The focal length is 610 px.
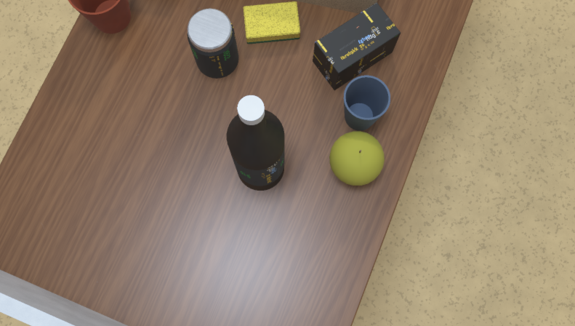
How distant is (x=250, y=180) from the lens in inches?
35.03

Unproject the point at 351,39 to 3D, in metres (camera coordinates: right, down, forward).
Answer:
(0.099, -0.191, 0.939)

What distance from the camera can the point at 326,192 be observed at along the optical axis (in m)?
0.962

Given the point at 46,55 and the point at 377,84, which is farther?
the point at 46,55

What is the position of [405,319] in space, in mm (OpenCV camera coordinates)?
(325, 432, 1671)

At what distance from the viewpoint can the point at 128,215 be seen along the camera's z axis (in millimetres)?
952

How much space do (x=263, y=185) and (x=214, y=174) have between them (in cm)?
9.5

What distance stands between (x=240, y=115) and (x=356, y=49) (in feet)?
1.075

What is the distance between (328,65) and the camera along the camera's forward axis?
94.4cm

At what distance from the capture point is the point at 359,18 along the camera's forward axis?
94.7cm

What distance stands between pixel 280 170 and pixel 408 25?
0.351m

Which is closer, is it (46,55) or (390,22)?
(390,22)

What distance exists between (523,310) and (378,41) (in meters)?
1.078

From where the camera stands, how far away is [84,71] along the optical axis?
3.303 ft

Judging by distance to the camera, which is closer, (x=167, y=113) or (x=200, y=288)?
(x=200, y=288)

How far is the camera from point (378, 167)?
2.983 feet

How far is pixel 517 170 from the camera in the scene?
177.0 cm
